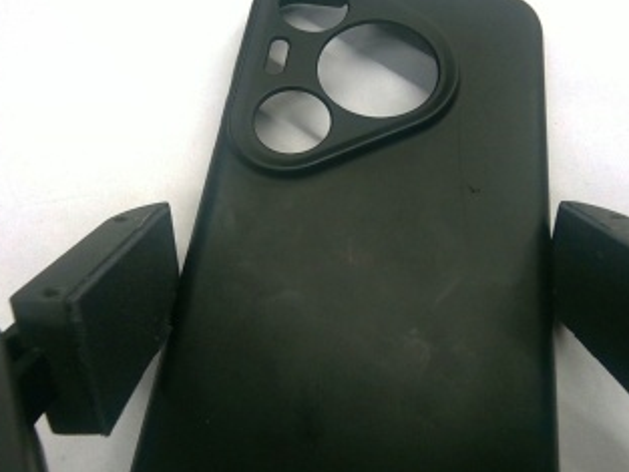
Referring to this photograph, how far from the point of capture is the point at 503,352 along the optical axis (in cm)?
8.0

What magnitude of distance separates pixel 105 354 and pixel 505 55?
0.348 feet

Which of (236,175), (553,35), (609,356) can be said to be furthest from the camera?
(553,35)

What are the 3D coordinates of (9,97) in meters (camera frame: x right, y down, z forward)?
(-0.082, -0.037, 0.119)

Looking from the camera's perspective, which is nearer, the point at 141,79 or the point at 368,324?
the point at 368,324

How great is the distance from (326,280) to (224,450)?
0.036 metres

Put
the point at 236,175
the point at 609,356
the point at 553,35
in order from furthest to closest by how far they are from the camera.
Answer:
the point at 553,35 → the point at 236,175 → the point at 609,356

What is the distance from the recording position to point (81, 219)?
10.5 centimetres

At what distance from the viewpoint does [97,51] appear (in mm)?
123

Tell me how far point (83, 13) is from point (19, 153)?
0.155ft

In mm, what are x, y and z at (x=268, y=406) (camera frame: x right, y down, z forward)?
(-8, 31, 79)

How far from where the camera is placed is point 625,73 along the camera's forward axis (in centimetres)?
11.2

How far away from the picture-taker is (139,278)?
0.070m

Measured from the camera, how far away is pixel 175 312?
81 millimetres

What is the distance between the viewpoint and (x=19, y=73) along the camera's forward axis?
121 millimetres

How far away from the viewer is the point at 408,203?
9.1cm

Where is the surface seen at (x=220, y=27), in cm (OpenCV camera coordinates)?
(-2.7, -5.9, 12.4)

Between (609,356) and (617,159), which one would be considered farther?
(617,159)

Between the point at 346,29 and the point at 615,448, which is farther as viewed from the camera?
the point at 346,29

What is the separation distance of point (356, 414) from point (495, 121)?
0.070 meters

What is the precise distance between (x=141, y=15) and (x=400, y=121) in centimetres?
8.4

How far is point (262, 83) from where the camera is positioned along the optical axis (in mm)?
103
